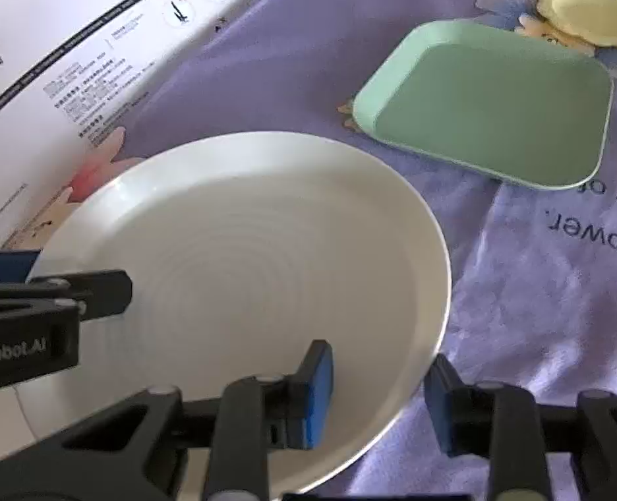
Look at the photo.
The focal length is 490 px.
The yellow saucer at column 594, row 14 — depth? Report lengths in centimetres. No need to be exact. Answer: ~32 cm.
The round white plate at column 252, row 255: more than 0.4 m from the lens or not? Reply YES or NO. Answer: NO.
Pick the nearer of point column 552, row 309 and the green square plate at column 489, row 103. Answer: Point column 552, row 309.
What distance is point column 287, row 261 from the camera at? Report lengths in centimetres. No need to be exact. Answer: ~20 cm.
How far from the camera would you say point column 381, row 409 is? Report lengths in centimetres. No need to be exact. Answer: ~15 cm.
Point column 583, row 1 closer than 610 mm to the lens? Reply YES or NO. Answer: YES.
